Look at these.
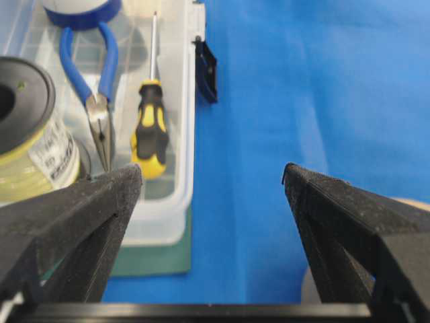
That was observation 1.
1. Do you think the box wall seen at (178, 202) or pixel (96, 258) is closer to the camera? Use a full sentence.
Of the two, the box wall seen at (178, 202) and pixel (96, 258), the one nearest the camera is pixel (96, 258).
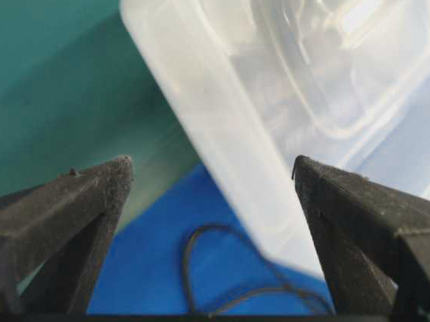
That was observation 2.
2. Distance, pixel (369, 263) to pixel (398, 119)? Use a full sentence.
The distance separating pixel (369, 263) and pixel (398, 119) is roughly 0.266 m.
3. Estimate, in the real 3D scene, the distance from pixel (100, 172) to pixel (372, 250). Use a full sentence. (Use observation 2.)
The distance separating pixel (100, 172) and pixel (372, 250) is roughly 0.078 m.
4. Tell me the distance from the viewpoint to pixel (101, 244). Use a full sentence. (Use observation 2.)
Seen from the camera, pixel (101, 244) lies at a depth of 0.140 m.
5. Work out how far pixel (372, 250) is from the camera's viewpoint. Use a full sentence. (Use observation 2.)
Measured from the camera, pixel (372, 250) is 0.104 m away.
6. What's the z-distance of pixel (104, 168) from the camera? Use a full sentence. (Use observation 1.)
The picture puts pixel (104, 168) at a depth of 0.315 m.
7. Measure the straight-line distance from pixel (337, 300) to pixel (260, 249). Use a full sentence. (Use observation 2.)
The direct distance between pixel (337, 300) and pixel (260, 249) works out to 0.182 m.
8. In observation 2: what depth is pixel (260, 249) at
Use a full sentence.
Relative to the camera, pixel (260, 249) sits at a depth of 0.308 m.
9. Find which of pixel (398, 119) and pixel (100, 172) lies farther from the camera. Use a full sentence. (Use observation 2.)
Comparing how far pixel (398, 119) and pixel (100, 172) are from the camera, the farther is pixel (398, 119).
